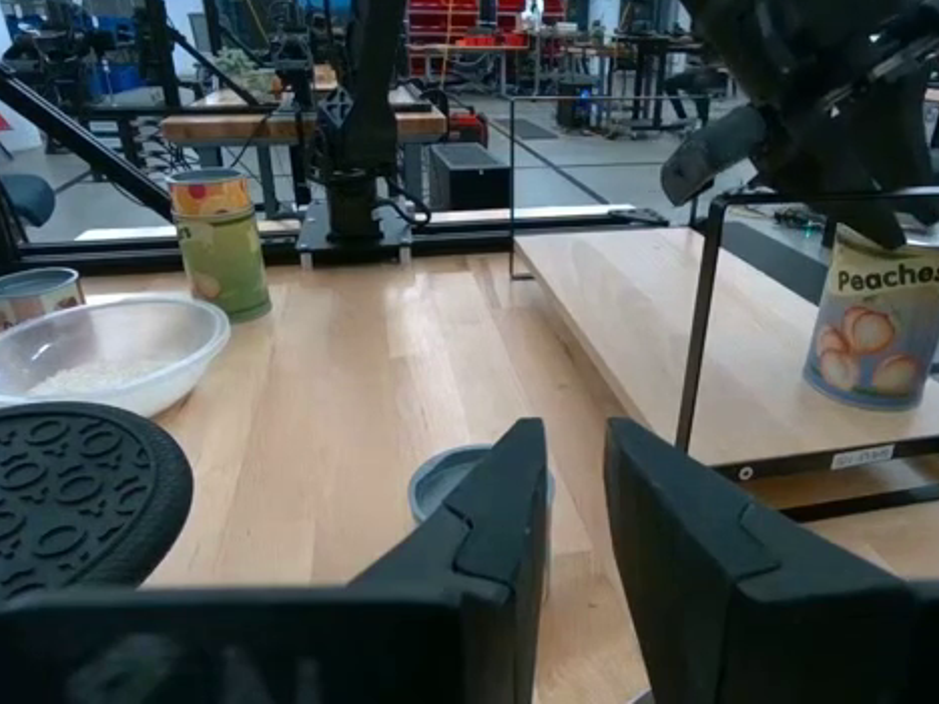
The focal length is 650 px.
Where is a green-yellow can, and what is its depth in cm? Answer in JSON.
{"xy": [217, 239], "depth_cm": 54.5}
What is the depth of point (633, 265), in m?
0.596
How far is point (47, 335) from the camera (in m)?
0.470
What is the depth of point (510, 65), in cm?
438.7
